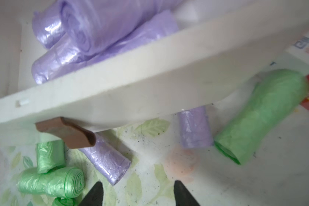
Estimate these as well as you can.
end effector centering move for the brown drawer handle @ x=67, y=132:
1.8 inches to the left and 1.7 inches up
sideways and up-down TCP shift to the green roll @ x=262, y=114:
5.2 inches to the right and 1.2 inches up
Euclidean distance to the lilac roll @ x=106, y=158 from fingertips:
3.3 inches
